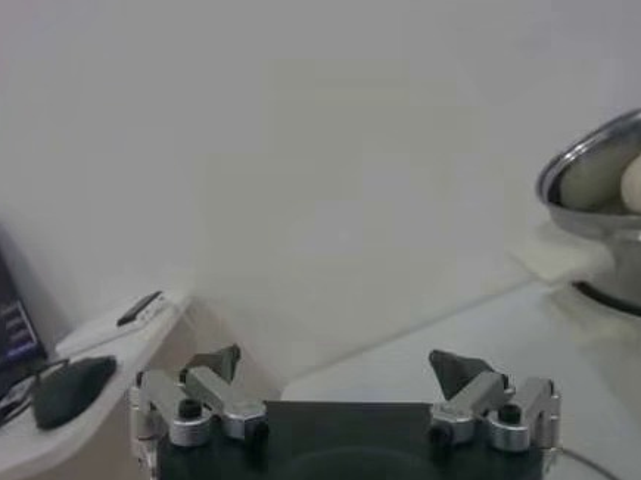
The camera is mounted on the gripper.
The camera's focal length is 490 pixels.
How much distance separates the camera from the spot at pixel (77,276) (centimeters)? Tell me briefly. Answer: Looks like 75.9 centimetres.
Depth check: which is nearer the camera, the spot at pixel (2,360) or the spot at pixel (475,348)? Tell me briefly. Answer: It looks like the spot at pixel (475,348) is nearer.
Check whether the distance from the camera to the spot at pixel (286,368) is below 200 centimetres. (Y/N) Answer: Y.
